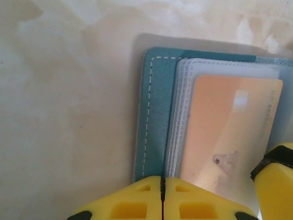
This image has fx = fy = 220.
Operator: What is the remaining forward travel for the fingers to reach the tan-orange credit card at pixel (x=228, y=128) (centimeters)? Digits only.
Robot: 1.6
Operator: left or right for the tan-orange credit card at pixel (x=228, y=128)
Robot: right
